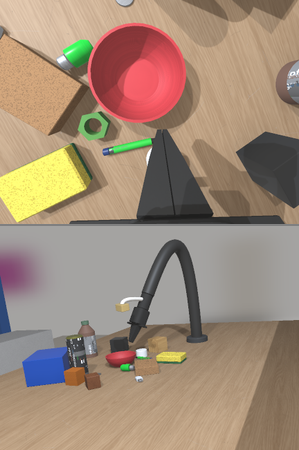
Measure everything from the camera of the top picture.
Prompt: Suppose you drive the end effector forward by 9cm. Would you still come up short of the nut?
Response: Nope

Prompt: Suppose you drive the end effector forward by 8cm. Would you still come up short of the pen?
Response: Nope

Prompt: Suppose you drive the end effector forward by 13cm. Would you still come up short of the bowl?
Response: Nope

Prompt: Suppose you drive the end effector forward by 3cm. Would you still come up short of the box at (36, 87)?
Response: Yep

Prompt: Suppose you drive the end effector forward by 20cm. Would you still come up short of the plug at (75, 55)?
Response: Nope

